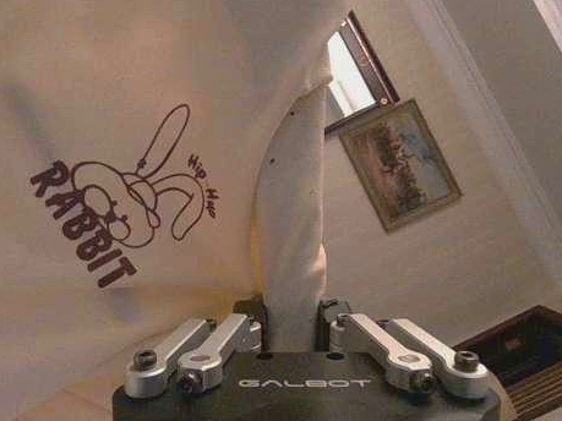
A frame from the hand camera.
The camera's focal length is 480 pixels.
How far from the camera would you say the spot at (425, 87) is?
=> 3.60 m or so.
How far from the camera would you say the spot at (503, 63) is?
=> 3.20 m or so.
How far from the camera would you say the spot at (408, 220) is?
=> 3.62 m or so.
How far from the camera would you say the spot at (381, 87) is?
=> 3.55 m or so.
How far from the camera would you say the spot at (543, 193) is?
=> 3.57 m or so.
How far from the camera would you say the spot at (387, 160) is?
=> 3.61 m or so.
